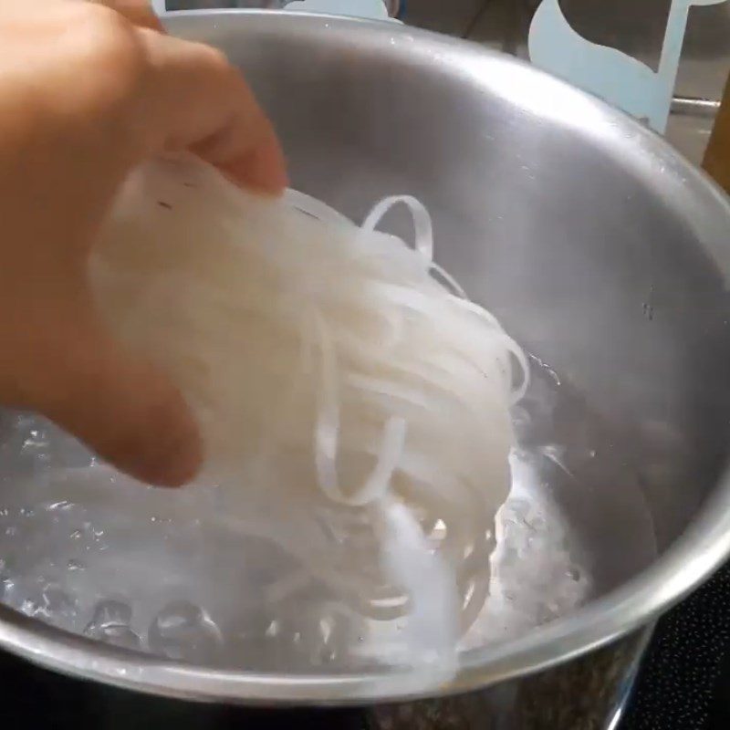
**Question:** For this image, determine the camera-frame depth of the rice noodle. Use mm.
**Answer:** 419mm

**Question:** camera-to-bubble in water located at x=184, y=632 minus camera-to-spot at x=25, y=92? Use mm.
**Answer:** 133mm

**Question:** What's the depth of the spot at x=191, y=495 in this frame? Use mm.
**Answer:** 446mm

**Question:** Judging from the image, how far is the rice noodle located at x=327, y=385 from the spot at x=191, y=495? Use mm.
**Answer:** 60mm

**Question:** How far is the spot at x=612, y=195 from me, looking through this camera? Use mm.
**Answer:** 488mm

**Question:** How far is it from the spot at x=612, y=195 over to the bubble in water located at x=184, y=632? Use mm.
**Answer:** 195mm

